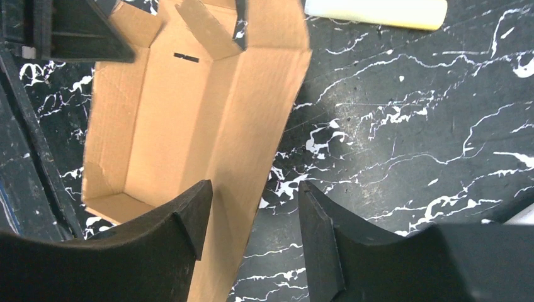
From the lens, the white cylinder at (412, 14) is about 23 centimetres away.
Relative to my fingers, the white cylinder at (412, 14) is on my right.
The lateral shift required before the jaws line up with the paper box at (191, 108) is 7 centimetres left.
